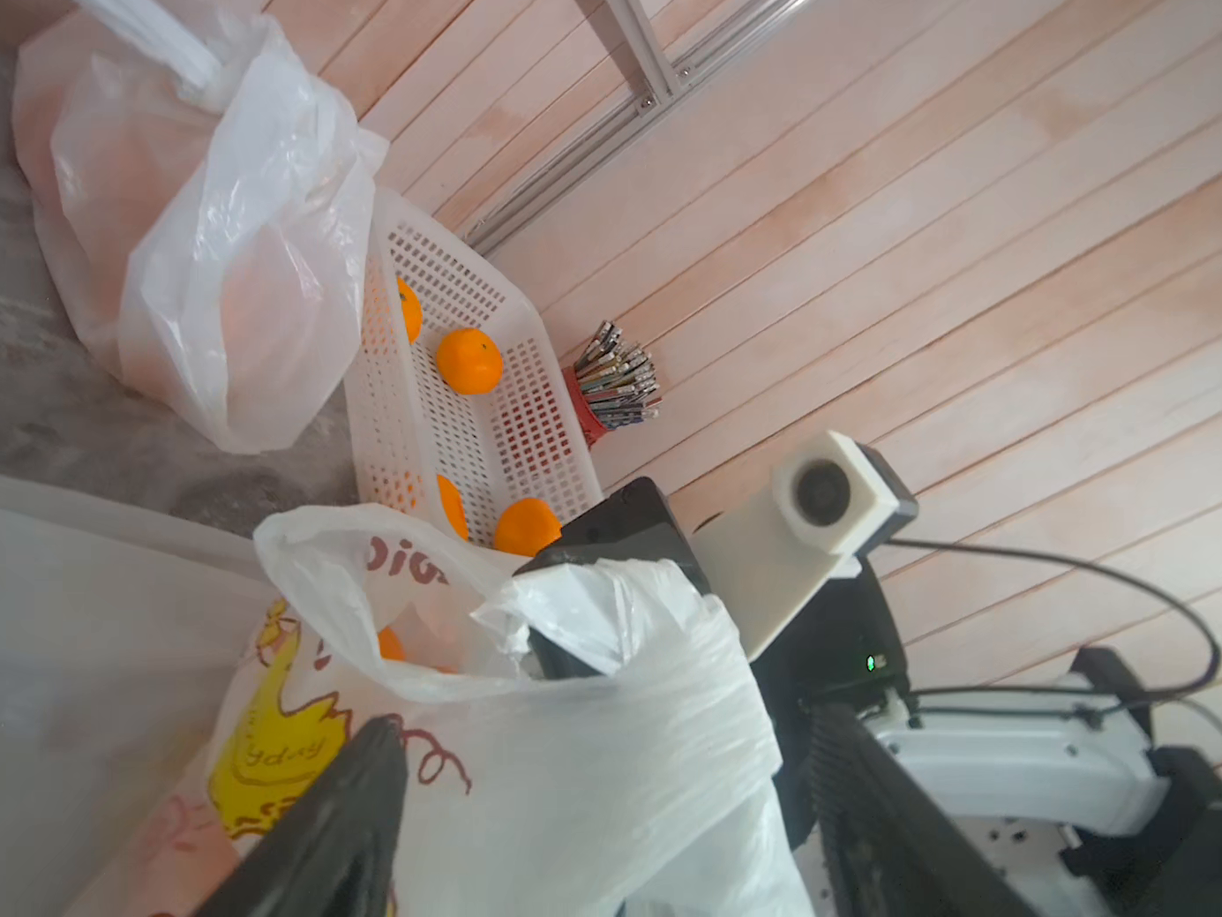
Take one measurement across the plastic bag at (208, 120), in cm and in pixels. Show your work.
Real size ≈ 18.8 cm
Endpoints: (27, 176), (326, 84)
Size in pixels = sqrt((326 - 27)^2 + (176 - 84)^2) = 313 px
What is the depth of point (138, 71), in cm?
30.8
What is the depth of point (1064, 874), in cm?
33.8
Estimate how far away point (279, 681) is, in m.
0.20
